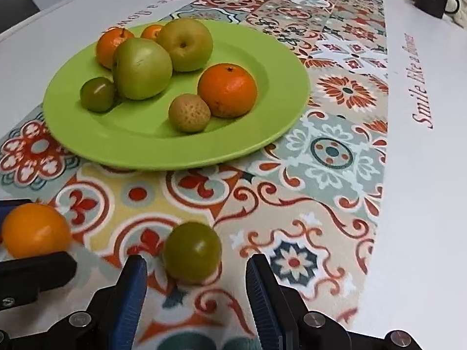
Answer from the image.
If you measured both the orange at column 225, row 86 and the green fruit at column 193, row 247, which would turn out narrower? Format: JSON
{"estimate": "green fruit"}
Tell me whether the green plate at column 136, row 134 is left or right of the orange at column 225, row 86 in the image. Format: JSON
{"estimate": "left"}
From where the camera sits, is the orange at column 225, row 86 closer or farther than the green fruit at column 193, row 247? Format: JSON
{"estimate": "farther"}
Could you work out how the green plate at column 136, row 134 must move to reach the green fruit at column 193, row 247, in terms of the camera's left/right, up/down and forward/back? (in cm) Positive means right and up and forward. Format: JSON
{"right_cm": 4, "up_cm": -6, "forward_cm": -7}
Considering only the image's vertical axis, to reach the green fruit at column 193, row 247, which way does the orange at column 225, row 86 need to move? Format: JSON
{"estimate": "down"}
